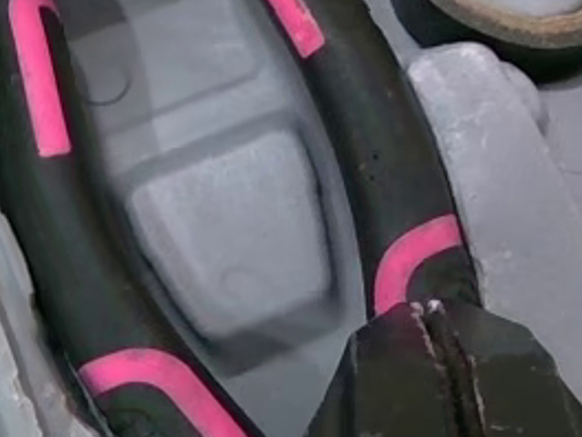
**Question:** At which pixel can you see the tape roll, and how far away, in cm? If it isn't there, say "n/a".
**Answer:** 523,32, 11.9 centimeters

**Question:** Please give distance of the spot at 265,140 from the spot at 561,210. Use cm. Just the number.
**Answer:** 4.1

**Question:** Please tell me the depth of the spot at 347,325 as seen from the camera. Use cm. Just the number.
**Answer:** 11.3

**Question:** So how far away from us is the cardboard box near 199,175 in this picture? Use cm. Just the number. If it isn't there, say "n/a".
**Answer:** n/a

